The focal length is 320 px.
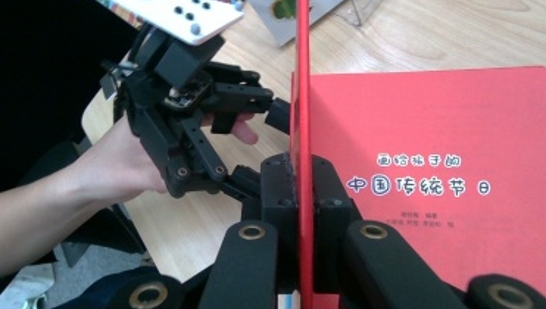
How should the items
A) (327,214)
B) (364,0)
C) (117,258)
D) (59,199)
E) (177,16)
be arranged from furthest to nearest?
(117,258) → (364,0) → (59,199) → (177,16) → (327,214)

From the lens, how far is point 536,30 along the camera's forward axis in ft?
0.830

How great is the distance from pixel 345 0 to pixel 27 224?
0.371 meters

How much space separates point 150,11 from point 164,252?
274mm

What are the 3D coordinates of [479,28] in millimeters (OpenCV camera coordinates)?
(173, -106, 272)

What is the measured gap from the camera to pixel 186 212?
361mm

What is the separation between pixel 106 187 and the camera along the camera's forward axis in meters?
0.257

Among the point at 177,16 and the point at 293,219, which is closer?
the point at 293,219

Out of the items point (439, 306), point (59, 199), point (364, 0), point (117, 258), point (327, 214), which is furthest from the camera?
point (117, 258)

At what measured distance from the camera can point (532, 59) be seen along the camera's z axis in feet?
0.816

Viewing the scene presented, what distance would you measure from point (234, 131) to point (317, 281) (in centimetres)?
20.3

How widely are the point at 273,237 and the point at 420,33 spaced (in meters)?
0.291

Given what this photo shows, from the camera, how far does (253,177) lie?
19.8cm

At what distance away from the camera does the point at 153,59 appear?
0.625ft

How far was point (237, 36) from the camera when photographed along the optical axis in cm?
39.6

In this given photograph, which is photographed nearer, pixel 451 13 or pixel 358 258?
pixel 358 258

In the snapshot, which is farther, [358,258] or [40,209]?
[40,209]

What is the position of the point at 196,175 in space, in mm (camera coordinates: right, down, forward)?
(-46, 13, 191)

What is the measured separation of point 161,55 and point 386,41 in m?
0.215

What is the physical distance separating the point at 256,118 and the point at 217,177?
0.171 m

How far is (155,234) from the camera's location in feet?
1.224

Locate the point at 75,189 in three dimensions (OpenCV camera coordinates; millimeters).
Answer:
(-164, 29, 260)

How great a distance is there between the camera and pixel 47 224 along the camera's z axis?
0.280 m
